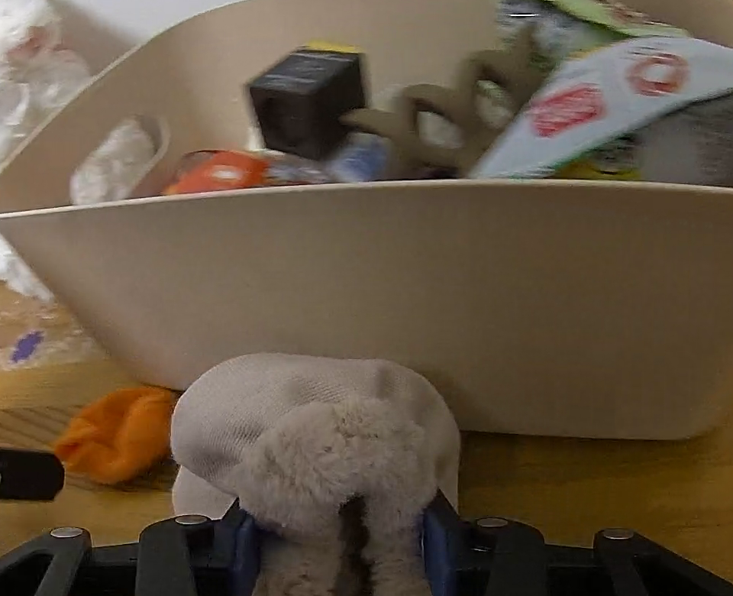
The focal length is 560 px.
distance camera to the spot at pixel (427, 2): 0.27 m
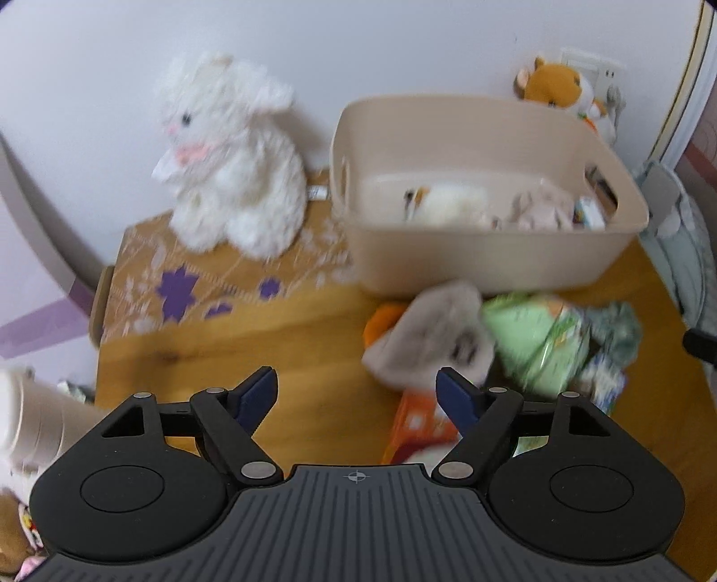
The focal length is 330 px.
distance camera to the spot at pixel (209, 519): 0.04 m
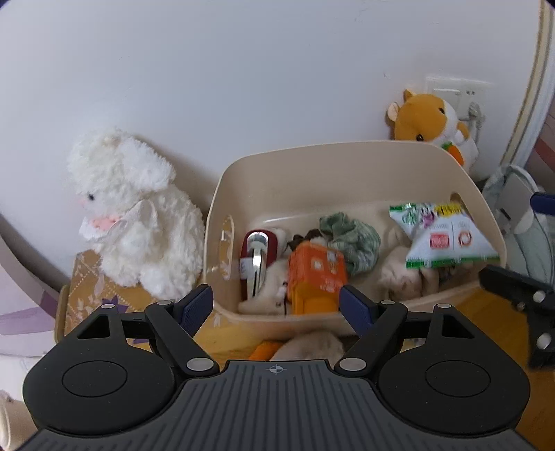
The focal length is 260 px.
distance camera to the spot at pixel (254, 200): 0.35 m
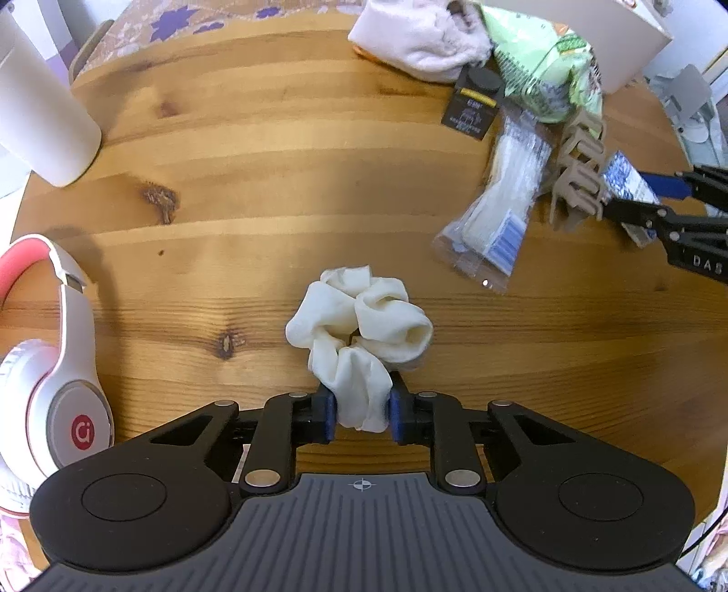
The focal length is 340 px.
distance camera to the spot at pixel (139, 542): 0.03 m
